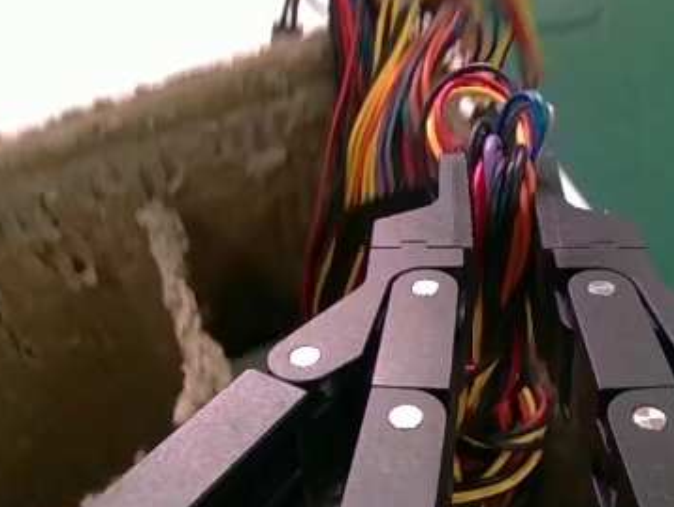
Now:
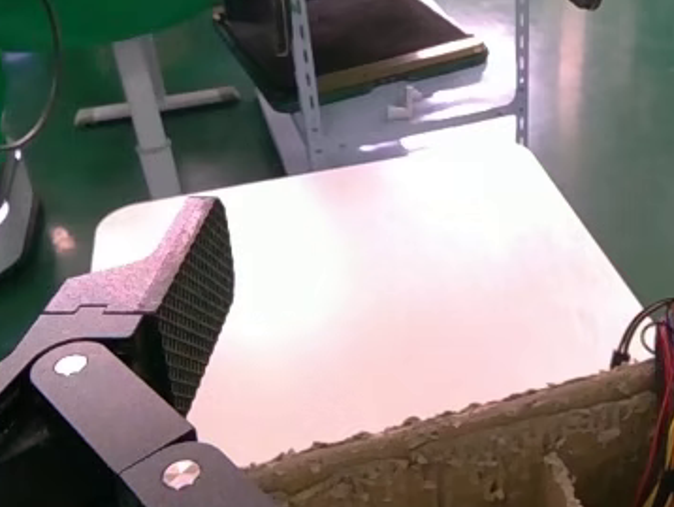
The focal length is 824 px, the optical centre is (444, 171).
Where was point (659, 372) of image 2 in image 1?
[336, 46]
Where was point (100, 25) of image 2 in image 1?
out of view
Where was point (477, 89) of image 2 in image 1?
out of view
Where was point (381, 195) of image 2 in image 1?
out of view
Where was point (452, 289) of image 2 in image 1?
out of view
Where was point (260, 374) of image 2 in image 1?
out of view
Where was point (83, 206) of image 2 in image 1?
out of view
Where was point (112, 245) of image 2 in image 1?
out of view
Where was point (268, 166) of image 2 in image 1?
out of view
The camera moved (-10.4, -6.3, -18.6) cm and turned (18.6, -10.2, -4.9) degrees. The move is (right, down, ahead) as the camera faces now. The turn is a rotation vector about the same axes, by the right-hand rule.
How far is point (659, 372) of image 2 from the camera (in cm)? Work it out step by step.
Match in image 1: (336, 46)
Lens distortion: small
With the camera's turn undone = (336, 46) rotated by (-18.6, 10.2, 4.9) degrees = (484, 314)
Parallax in x = 484 - 659 = -175 px
Pixels from centre = 484 - 444 = 40 px
Depth = (focal length × move right - pixels from centre × move ahead) / parallax = (824 × (-10.4) - 40 × (-18.6)) / (-175) = (-8569.6 - (-744)) / (-175) = -7825.6 / (-175) = 44.7 cm
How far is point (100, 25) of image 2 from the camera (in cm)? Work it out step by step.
Match in image 1: out of view, so can't triangulate
Depth ≈ 134.5 cm
